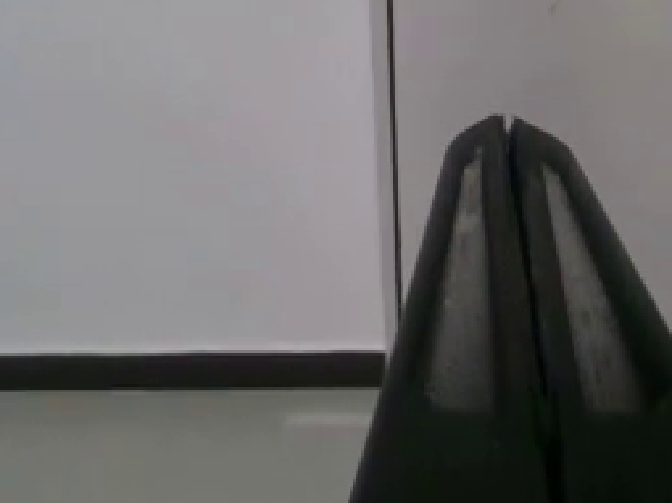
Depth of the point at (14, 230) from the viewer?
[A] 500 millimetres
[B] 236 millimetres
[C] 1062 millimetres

[C] 1062 millimetres

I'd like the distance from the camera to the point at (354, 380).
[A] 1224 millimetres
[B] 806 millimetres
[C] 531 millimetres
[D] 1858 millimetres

[A] 1224 millimetres

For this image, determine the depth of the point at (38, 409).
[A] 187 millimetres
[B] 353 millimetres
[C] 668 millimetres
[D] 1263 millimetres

[D] 1263 millimetres

